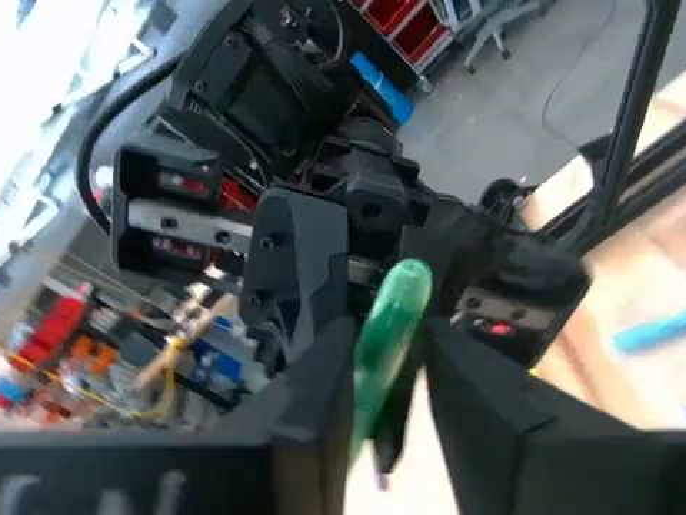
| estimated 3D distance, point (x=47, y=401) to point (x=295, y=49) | 10 ft. |
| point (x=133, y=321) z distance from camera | 8 ft. |
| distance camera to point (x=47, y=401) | 9 ft. |
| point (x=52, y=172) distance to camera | 15 ft. |
